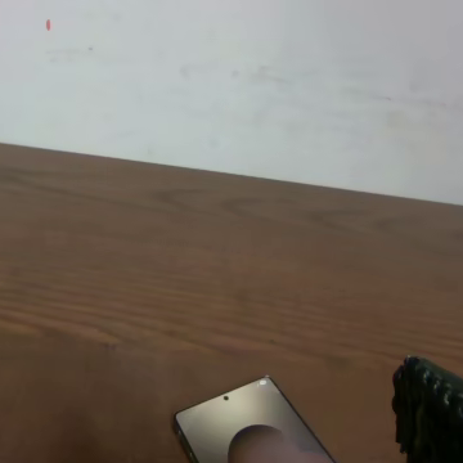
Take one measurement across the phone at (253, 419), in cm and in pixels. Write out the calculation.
Physical size ~ 8.3 cm
Edge pixels: (174, 419), (302, 419)
Size in the image = 302 - 174 = 128 px
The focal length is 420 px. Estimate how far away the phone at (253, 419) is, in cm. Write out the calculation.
Depth = focal length * physical size / size in the image = 420 * 8.3 / 128 = 27.2 cm
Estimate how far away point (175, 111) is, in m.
0.583
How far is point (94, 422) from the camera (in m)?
0.259
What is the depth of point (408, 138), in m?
0.604
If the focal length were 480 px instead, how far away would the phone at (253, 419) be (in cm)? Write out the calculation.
Depth = focal length * physical size / size in the image = 480 * 8.3 / 128 = 31.1 cm
